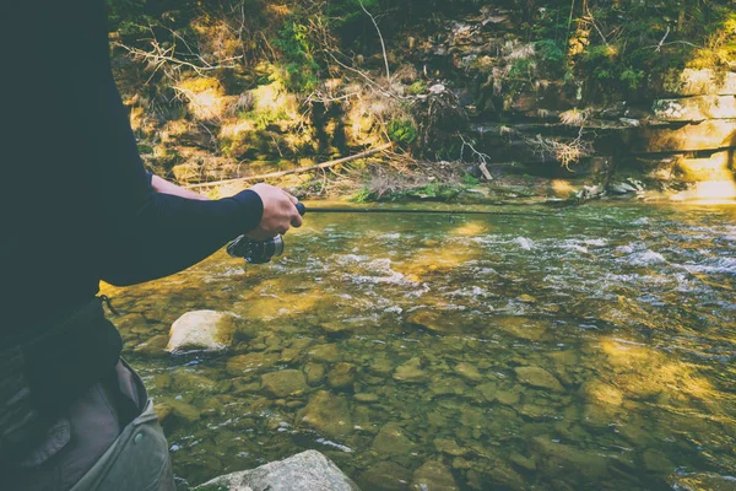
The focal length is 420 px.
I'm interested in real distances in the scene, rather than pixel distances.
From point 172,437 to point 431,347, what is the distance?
1.94 m

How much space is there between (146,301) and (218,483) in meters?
3.14

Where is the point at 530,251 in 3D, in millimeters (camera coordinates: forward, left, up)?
(5816, -2229, -76)

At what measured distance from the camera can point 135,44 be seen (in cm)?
1050

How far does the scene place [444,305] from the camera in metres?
4.20

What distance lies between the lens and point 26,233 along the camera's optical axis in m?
0.76

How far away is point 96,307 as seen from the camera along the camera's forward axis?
3.04 ft

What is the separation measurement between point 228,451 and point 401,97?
29.4ft

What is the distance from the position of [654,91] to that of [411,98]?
5126mm

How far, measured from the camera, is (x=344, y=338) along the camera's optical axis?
3623mm

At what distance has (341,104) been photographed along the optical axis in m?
10.3

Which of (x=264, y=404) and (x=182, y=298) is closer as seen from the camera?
(x=264, y=404)

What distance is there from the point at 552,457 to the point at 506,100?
345 inches

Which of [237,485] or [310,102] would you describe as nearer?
[237,485]

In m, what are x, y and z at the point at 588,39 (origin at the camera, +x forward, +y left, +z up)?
(9.61, -4.99, 4.66)

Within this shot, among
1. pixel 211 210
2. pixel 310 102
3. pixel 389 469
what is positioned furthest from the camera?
pixel 310 102

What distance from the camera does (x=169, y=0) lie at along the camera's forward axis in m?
10.6

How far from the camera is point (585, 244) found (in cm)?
599

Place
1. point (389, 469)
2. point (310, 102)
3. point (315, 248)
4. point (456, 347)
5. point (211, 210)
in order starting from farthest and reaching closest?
point (310, 102), point (315, 248), point (456, 347), point (389, 469), point (211, 210)

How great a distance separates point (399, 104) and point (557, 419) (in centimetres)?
850

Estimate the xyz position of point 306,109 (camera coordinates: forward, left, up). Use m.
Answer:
(10.22, 1.49, 3.27)

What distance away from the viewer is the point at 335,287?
4.70m

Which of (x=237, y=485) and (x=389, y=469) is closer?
(x=237, y=485)
